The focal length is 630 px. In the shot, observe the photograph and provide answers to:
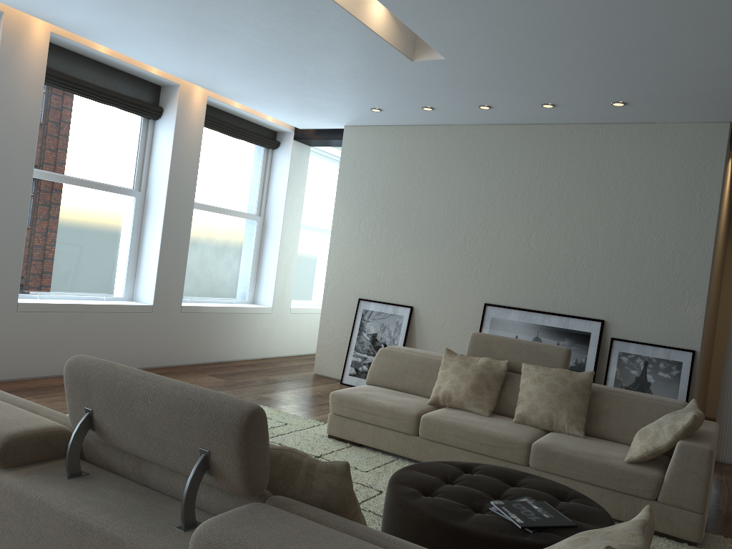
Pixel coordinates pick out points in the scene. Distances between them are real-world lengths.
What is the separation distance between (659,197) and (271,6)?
3792 millimetres

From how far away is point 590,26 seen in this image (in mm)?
3925

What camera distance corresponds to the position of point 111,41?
5.43m

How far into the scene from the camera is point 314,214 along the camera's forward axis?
9.54 meters

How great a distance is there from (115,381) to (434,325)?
16.9 ft

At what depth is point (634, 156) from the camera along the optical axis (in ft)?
19.3

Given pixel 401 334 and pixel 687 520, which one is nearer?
pixel 687 520

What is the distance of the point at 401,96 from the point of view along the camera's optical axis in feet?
19.7

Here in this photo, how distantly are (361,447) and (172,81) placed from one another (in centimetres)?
423

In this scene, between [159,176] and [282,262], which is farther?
[282,262]

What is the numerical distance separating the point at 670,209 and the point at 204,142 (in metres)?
5.08

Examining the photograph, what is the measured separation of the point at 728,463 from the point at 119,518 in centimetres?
572

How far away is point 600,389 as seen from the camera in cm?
456

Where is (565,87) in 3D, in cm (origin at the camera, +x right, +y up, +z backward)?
(162, 152, -514)

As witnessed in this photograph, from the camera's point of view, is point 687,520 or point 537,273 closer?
point 687,520

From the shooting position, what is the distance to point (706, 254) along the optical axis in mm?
5538

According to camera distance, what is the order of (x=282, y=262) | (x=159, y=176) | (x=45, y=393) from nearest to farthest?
(x=45, y=393) < (x=159, y=176) < (x=282, y=262)

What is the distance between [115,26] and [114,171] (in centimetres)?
181

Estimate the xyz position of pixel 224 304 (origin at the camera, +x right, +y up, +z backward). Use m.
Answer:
(-1.74, -0.37, -7.78)

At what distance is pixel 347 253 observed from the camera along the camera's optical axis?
744 cm

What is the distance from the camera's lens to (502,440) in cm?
412

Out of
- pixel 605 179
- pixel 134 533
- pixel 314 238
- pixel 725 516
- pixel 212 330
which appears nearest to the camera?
pixel 134 533

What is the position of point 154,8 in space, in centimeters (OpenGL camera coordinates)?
(-151, 191, -454)
